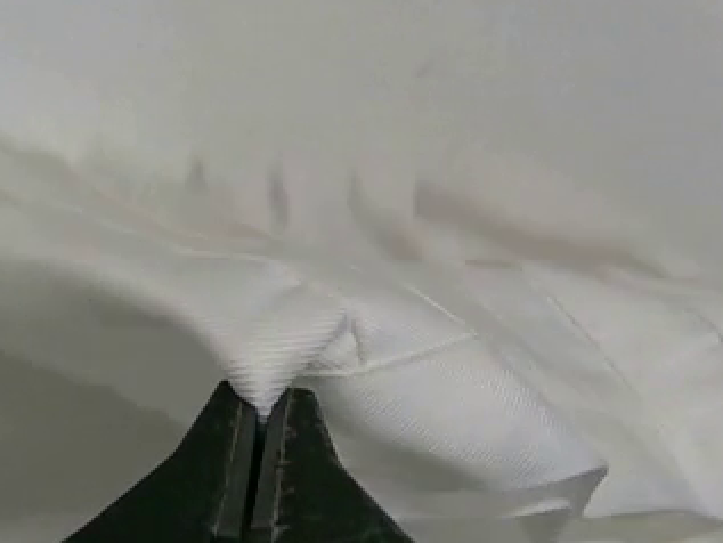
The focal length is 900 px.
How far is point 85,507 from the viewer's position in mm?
420

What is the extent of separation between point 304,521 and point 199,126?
439 mm

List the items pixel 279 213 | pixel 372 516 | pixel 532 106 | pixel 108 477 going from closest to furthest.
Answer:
1. pixel 372 516
2. pixel 108 477
3. pixel 279 213
4. pixel 532 106

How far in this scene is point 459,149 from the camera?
0.599 metres

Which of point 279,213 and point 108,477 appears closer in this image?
point 108,477

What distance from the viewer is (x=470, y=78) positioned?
620 millimetres

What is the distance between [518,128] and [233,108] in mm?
215

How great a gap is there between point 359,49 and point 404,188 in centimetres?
9.4

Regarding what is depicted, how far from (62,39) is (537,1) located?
35.8 cm

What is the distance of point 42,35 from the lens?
0.468 meters

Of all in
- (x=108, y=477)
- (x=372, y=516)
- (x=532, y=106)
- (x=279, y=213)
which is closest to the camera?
(x=372, y=516)

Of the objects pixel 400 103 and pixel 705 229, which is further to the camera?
pixel 705 229

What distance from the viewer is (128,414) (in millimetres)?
441

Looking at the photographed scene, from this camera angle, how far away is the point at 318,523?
3.42 inches

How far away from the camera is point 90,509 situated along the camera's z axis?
0.421 metres

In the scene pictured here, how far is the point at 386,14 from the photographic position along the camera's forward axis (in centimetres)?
59.5

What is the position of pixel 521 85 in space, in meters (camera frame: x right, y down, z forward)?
(0.112, -0.131, 0.644)

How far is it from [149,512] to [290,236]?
1.418 ft

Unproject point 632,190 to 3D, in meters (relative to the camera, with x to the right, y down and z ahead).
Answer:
(0.200, -0.060, 0.680)

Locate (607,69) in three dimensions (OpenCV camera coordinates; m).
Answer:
(0.186, -0.153, 0.696)

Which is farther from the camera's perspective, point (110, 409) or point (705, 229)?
point (705, 229)

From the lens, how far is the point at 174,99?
50.0cm

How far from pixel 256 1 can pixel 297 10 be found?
0.091 feet
